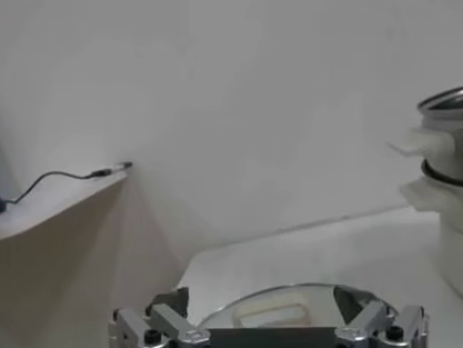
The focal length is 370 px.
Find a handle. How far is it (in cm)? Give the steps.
Position in the image: (429, 143)
Opposite edges: (393, 140), (454, 146)
Span in pixels = √((454 - 393)² + (146 - 140)²) = 61 px
Physical span ≈ 6.3 cm
Distance = focal length × physical span / span in pixels = 370 × 6.3 / 61 = 38.2 cm
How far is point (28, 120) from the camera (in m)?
0.768
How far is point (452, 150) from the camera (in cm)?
34.7
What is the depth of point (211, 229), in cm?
79.9
